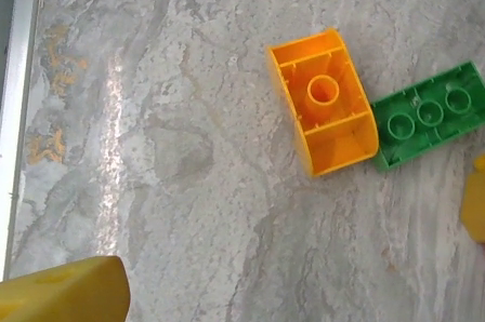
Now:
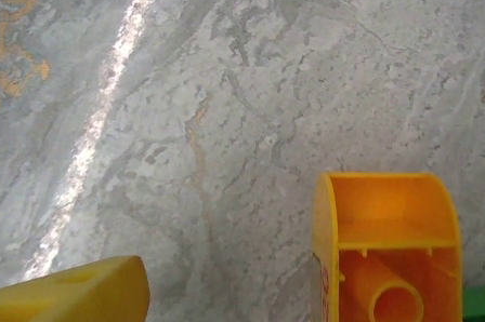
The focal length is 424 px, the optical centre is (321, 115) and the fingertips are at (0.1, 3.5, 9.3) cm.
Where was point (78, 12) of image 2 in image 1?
[92, 25]
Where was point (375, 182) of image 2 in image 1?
[297, 46]
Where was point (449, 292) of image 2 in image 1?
[348, 71]
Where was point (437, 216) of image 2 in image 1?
[333, 43]
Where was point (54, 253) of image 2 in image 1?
[127, 164]
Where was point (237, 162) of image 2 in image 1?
[218, 77]
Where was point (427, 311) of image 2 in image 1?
[340, 86]
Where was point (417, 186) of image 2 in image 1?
[321, 39]
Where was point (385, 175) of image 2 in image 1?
[301, 39]
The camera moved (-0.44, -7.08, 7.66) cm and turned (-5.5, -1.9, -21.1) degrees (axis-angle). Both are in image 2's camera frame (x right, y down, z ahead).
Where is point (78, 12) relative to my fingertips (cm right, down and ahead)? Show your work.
In image 1: (92, 25)
Lens distortion: small
Corrected for the turn = (92, 25) rotated by (5.5, 1.9, 21.1) degrees = (158, -92)
Parallax in y = -92 - 12 = -104 px
Pixels from centre = -92 - 115 = -207 px
Depth = (focal length * move down - pixels from centre * move ahead) / parallax = (424 * (-7.08) - (-207) * 7.66) / (-104) = (-3001.92 - (-1585.62)) / (-104) = -1416.3 / (-104) = 13.6 cm
Right of the camera = (x - centre x) * depth / focal length = (78 - 321) * 13.6 / 424 = -7.8 cm
Down from the camera = (y - centre y) * depth / focal length = (12 - 115) * 13.6 / 424 = -3.3 cm
Offset = (right, down, depth) - fingertips = (-7.8, -3.3, 13.6) - (0.1, 3.5, 9.3) = (-7.9, -6.8, 4.3) cm
Would the fingertips close on that exact spot? no
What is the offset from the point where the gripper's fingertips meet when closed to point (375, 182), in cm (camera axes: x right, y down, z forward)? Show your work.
In image 1: (297, 46)
Lens distortion: small
Corrected for the turn = (297, 46) rotated by (5.5, 1.9, 21.1) degrees = (345, 3)
Parallax in y = 3 - 182 = -179 px
Pixels from centre = 3 - 115 = -112 px
Depth = (focal length * move down - pixels from centre * move ahead) / parallax = (424 * (-7.08) - (-112) * 7.66) / (-179) = (-3001.92 - (-857.92)) / (-179) = -2144 / (-179) = 12.0 cm
Right of the camera = (x - centre x) * depth / focal length = (375 - 321) * 12.0 / 424 = 1.5 cm
Down from the camera = (y - centre y) * depth / focal length = (182 - 115) * 12.0 / 424 = 1.9 cm
Offset = (right, down, depth) - fingertips = (1.5, 1.9, 12.0) - (0.1, 3.5, 9.3) = (1.4, -1.6, 2.7) cm
Would the fingertips close on that exact spot? no
